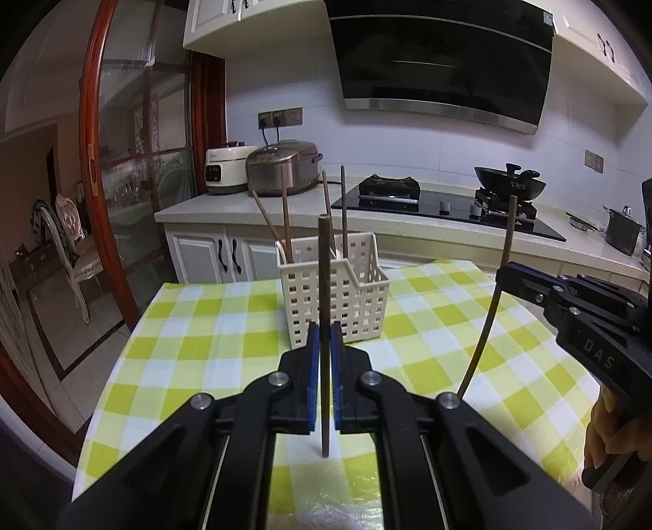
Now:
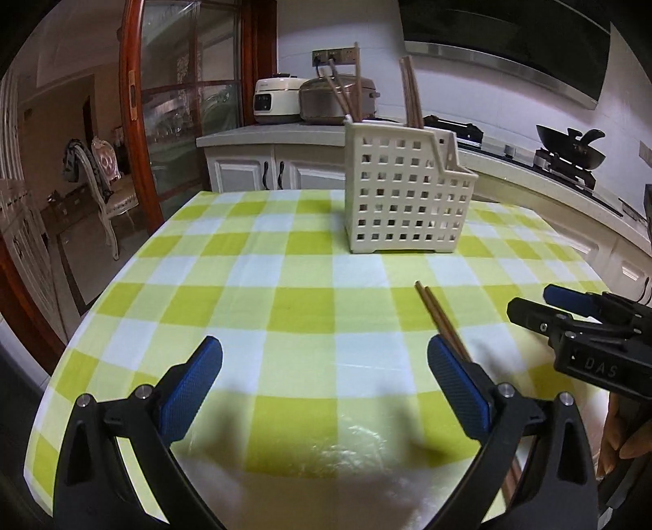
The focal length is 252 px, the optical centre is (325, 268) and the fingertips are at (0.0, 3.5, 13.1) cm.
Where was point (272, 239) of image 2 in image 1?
[231, 342]
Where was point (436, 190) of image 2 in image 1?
[355, 300]
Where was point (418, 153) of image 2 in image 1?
[335, 277]
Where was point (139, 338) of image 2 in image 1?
[146, 431]
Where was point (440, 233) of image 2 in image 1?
[364, 327]
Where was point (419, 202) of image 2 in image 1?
[341, 311]
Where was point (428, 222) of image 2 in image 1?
[351, 322]
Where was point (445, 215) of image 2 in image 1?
[366, 315]
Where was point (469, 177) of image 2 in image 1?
[383, 284]
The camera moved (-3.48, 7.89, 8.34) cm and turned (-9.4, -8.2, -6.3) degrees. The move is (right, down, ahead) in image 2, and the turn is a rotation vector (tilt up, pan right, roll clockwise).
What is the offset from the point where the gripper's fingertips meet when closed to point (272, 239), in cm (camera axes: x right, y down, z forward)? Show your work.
Match in image 1: (231, 342)
Lens distortion: too large to triangulate
Depth: about 32.4 cm
Right of the camera = (x - centre x) * depth / focal length = (272 - 325) * 32.4 / 252 = -6.8 cm
Down from the camera = (y - centre y) * depth / focal length = (239 - 268) * 32.4 / 252 = -3.7 cm
From the fingertips = (right, down, depth) - fingertips = (-6.8, -3.7, 32.4) - (0.0, 3.5, 13.1) = (-6.8, -7.2, 19.3) cm
Would closing now pinch that exact spot? no
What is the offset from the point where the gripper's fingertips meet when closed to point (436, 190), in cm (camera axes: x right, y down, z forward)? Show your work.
Match in image 1: (355, 300)
Lens distortion: too large to triangulate
Depth: about 24.5 cm
Right of the camera: about 12.1 cm
Down from the camera: about -8.5 cm
From the fingertips = (right, down, depth) - fingertips = (12.1, -8.5, 24.5) - (0.0, 3.5, 13.1) = (12.1, -12.0, 11.4) cm
Would closing now pinch that exact spot? no
